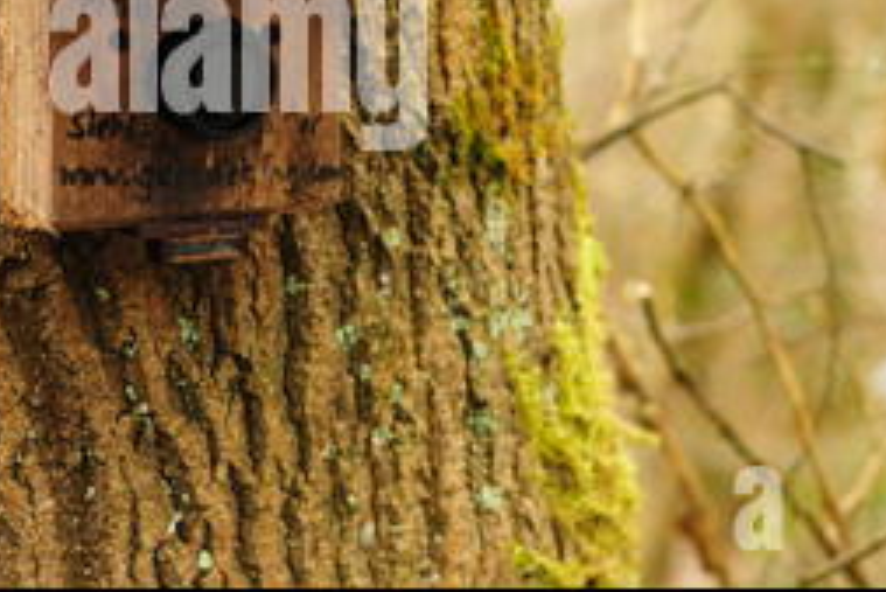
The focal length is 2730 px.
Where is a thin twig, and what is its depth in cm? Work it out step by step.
Position in the image: (761, 327)
Edges: (642, 134), (845, 537)
Span in pixels = sqrt((845 - 642)**2 + (537 - 134)**2) = 451 px
Real span ~ 16.7 cm
Depth = focal length * real span / span in pixels = 2730 * 16.7 / 451 = 101.1 cm
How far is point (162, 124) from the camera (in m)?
0.655
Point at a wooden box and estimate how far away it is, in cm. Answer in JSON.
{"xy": [152, 141], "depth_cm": 65.4}
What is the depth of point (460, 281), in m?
0.747
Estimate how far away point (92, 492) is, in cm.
69.5
